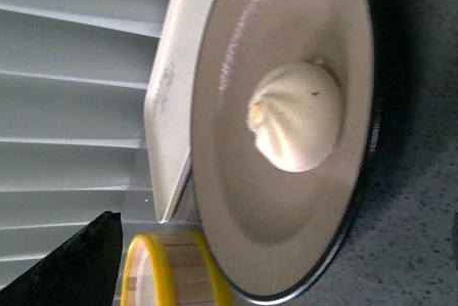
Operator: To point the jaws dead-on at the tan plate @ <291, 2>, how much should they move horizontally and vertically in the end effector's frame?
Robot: Right 2.1 cm, up 1.4 cm.
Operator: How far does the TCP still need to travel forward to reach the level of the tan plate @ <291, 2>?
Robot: 17.9 cm.
